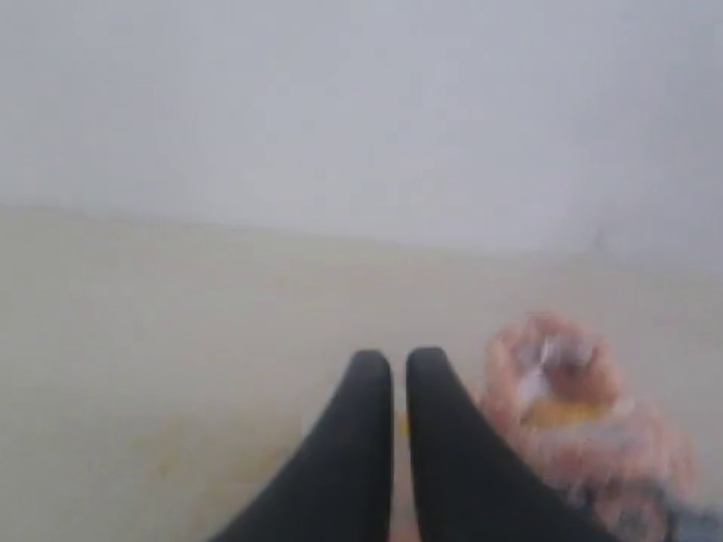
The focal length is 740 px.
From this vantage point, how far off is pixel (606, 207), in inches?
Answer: Pixel (606, 207) sits about 25.8 inches away.
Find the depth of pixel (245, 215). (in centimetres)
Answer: It's 70.8 centimetres away.
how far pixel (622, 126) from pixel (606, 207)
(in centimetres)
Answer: Just about 7.7 centimetres.
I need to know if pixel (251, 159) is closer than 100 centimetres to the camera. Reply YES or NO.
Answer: YES
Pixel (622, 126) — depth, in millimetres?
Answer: Its depth is about 617 millimetres.
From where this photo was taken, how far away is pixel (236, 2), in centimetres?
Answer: The depth is 60.6 centimetres.
